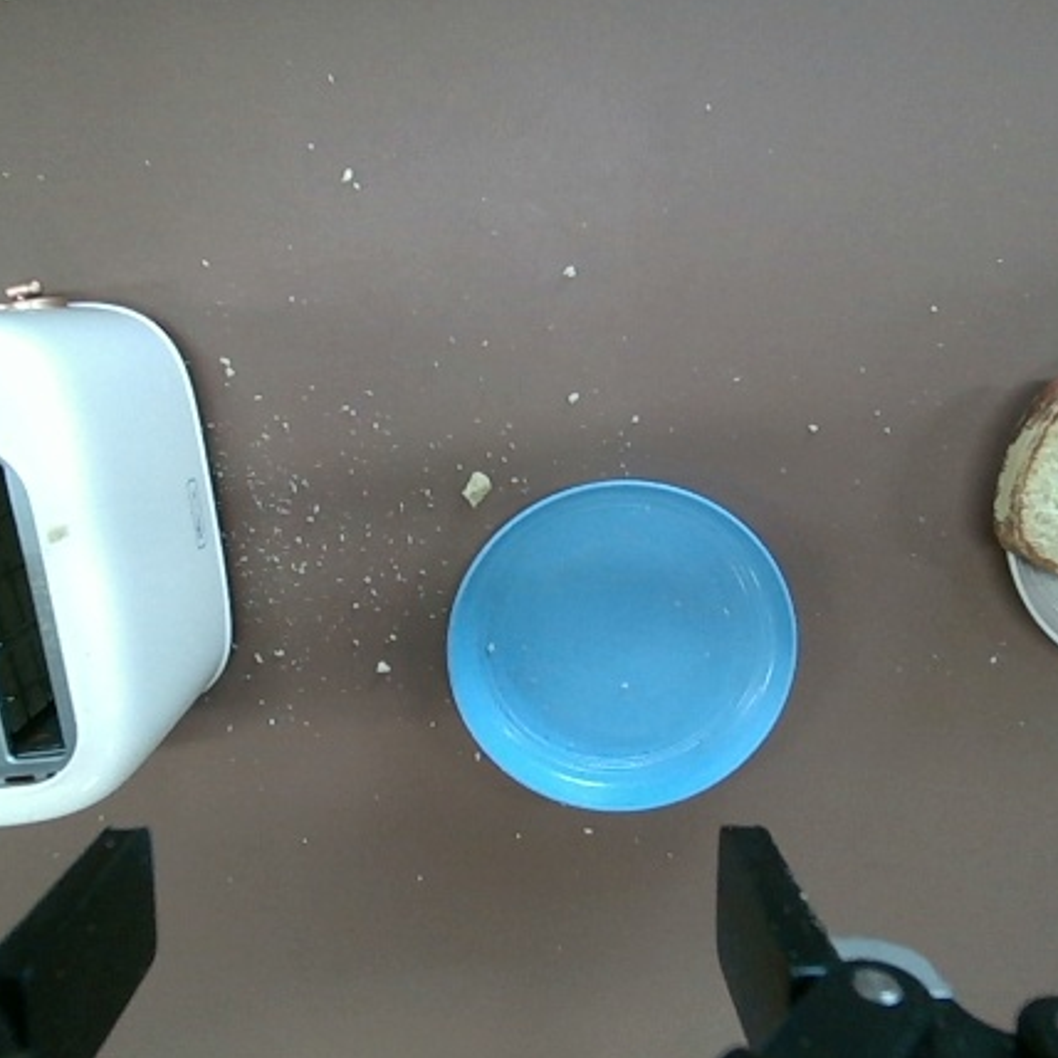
**Question:** Quick check: the blue plate at [621, 624] wider than 30 centimeters? True or false?
**Answer:** false

**Question:** Length of the straight line joining the blue plate at [621, 624] and the toaster at [28, 423] in centimetres?
**Answer:** approx. 33.1 centimeters

**Question:** If I'm looking through this camera, how far away is the blue plate at [621, 624] in centimetres?
**Answer:** approx. 55.8 centimeters

